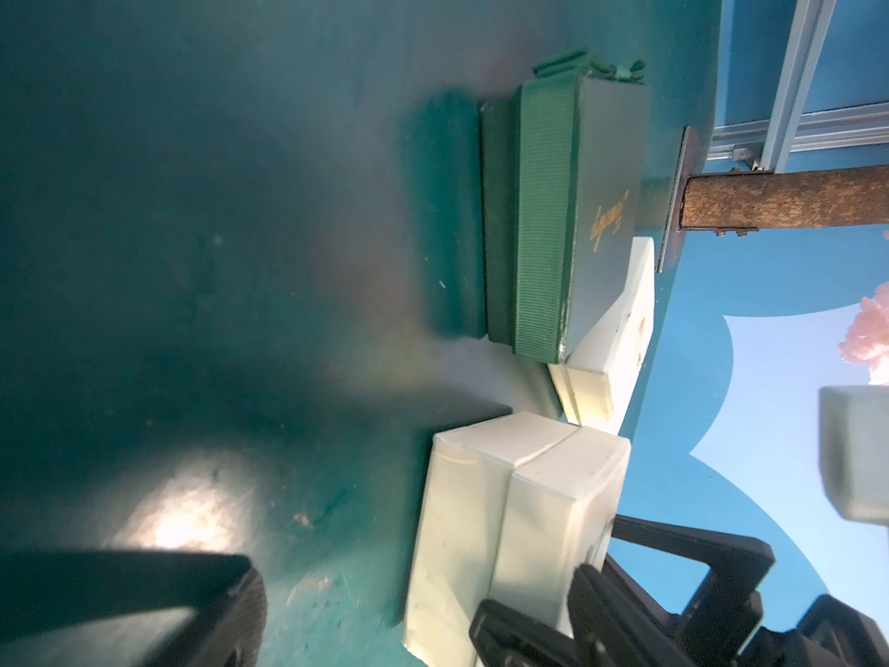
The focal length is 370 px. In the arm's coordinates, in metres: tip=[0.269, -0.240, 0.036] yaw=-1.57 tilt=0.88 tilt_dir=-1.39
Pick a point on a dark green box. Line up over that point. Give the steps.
Dark green box: pixel (542, 219)
Spot straight below the gripper: (348, 515)
Gap right in the picture ≈ 0.068 m
Gap up in the picture ≈ 0.078 m
Picture right, in the arm's axes = (cos(yaw), sin(yaw)) = (cos(-1.57), sin(-1.57)) = (0.001, -1.000)
Picture up, in the arm's axes = (-sin(yaw), cos(yaw)) = (1.000, 0.001)
Move = gap right × picture right + gap up × picture up = 0.068 × (0.001, -1.000) + 0.078 × (1.000, 0.001) = (0.078, -0.068) m
Target = tip + move = (0.269, -0.240) + (0.078, -0.068) = (0.347, -0.308) m
Length of the move = √(0.078² + (-0.068)²) = 0.103 m
Lined up before moving (within 0.02 m)? 0.103 ≥ 0.02, so no
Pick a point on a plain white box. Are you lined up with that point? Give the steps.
Plain white box: pixel (610, 346)
Spot straight below the gripper: (348, 515)
Gap right in the picture ≈ 0.147 m
Gap up in the picture ≈ 0.019 m
Picture right, in the arm's axes = (cos(yaw), sin(yaw)) = (cos(-1.57), sin(-1.57)) = (0.001, -1.000)
Picture up, in the arm's axes = (-sin(yaw), cos(yaw)) = (1.000, 0.001)
Move = gap right × picture right + gap up × picture up = 0.147 × (0.001, -1.000) + 0.019 × (1.000, 0.001) = (0.019, -0.147) m
Target = tip + move = (0.269, -0.240) + (0.019, -0.147) = (0.288, -0.387) m
Length of the move = √(0.019² + (-0.147)²) = 0.148 m
Lined up (within 0.02 m)? 0.148 ≥ 0.02, so no
